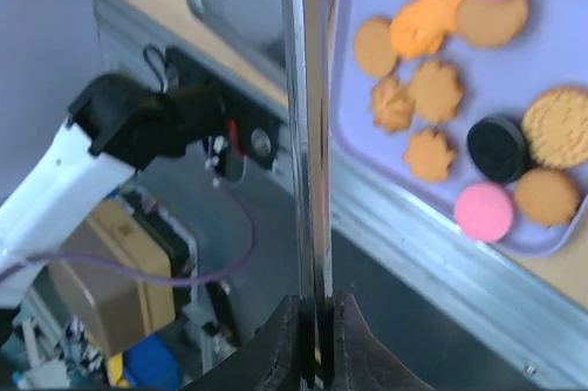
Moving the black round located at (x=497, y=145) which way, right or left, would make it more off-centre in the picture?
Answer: right
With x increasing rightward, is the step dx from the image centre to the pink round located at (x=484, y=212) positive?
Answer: yes
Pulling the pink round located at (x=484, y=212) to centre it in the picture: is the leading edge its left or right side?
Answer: left
